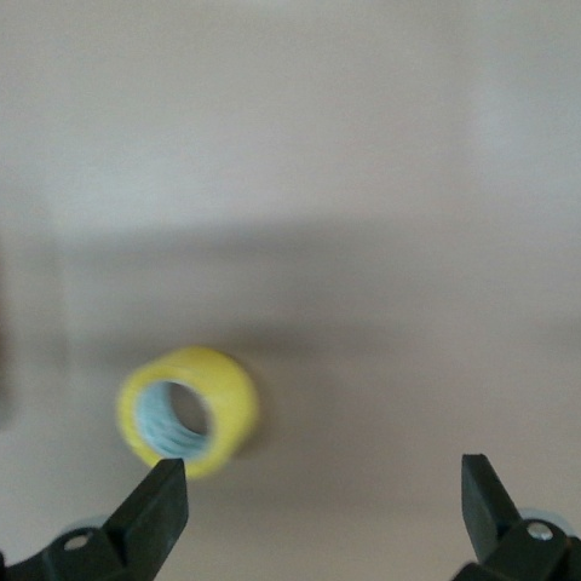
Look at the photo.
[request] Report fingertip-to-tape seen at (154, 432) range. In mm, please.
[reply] 289 millimeters.
